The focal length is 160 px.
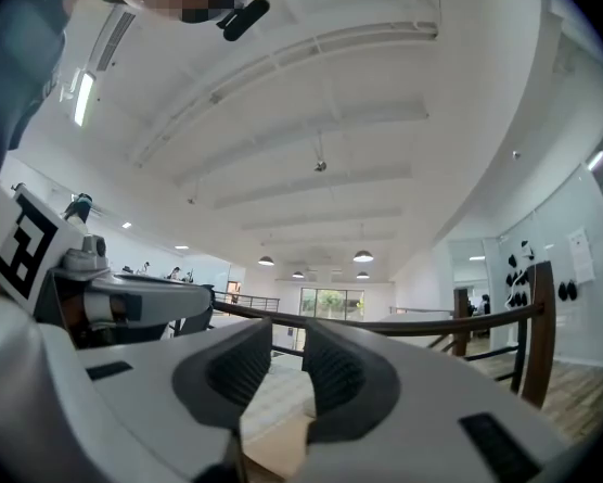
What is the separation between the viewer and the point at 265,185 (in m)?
4.144

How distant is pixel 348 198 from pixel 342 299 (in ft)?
14.293

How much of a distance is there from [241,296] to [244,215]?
3.046 m

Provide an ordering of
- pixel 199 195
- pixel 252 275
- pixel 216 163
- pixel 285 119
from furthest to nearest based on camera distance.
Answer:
pixel 252 275 > pixel 199 195 > pixel 216 163 > pixel 285 119

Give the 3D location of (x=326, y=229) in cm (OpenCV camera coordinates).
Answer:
(91.3, -42.4, 581.2)

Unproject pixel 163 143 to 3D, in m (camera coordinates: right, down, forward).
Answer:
(-2.681, -1.931, 2.287)

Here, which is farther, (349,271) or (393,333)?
(349,271)

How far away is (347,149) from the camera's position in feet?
9.606

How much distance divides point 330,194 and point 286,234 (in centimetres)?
276.7

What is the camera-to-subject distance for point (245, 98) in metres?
1.950

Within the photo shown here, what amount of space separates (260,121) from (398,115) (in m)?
2.256

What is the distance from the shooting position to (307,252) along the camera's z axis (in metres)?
7.221

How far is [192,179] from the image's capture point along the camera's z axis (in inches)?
141.11

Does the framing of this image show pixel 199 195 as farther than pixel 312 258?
No

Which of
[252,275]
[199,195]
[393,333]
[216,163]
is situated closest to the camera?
[393,333]

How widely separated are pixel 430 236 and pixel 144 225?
7426mm

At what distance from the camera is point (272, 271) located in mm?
6807

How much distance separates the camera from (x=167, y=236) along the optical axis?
4.229 m

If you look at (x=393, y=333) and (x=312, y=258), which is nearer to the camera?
(x=393, y=333)

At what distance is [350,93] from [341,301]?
6.767 meters

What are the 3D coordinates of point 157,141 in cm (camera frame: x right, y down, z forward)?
(-278.9, -197.7, 222.4)

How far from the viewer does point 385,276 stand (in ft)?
21.272

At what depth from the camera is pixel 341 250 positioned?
6930 mm
